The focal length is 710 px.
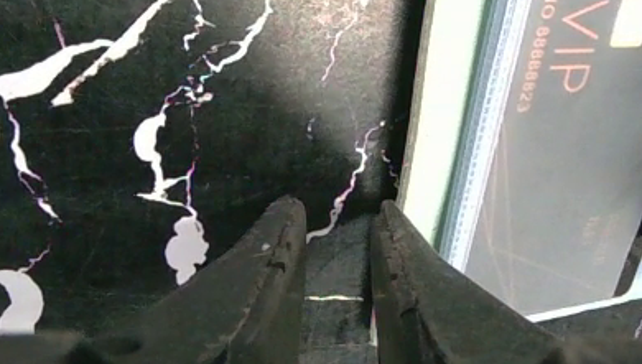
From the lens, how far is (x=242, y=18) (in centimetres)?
12.6

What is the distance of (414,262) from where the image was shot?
0.104m

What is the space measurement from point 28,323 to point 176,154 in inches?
1.83

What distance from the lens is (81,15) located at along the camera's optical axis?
11.8 cm

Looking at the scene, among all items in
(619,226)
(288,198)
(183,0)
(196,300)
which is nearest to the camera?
(196,300)

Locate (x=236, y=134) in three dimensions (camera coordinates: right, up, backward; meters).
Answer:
(-0.016, 0.009, -0.138)

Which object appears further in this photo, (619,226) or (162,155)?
(619,226)

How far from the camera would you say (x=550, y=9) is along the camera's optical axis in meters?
0.133

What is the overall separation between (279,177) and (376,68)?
0.097 ft

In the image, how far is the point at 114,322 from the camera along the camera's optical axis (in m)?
0.152

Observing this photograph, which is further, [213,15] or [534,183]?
[534,183]

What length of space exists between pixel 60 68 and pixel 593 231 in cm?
12.2

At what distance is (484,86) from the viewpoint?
140 mm

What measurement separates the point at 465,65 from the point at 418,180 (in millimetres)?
26

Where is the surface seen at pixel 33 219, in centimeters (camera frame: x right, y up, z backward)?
(-5.3, -0.7, -13.5)

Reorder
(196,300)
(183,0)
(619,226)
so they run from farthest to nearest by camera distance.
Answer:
(619,226), (183,0), (196,300)

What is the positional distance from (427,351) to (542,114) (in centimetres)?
8.7

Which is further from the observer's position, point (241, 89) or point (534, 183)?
point (534, 183)

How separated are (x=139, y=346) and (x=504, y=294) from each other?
115 mm

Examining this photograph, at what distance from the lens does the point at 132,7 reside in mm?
120

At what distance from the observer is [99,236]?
0.460 ft

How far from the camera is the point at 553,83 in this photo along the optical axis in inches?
5.60

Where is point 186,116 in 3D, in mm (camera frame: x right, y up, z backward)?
(-25, 12, -133)
